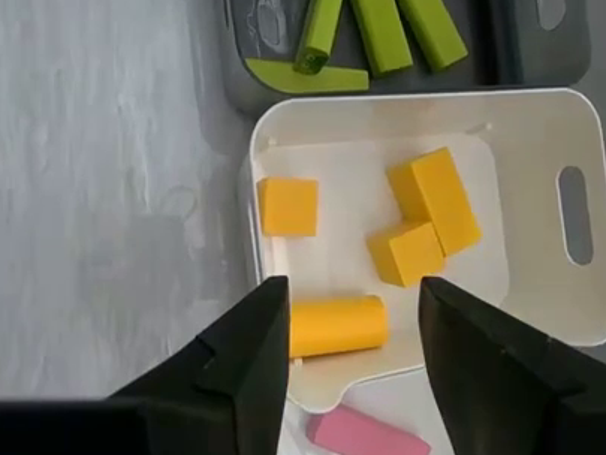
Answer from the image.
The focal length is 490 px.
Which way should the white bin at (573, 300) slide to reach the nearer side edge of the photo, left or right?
right

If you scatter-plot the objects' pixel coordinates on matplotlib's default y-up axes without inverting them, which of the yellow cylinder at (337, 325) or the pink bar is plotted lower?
the yellow cylinder

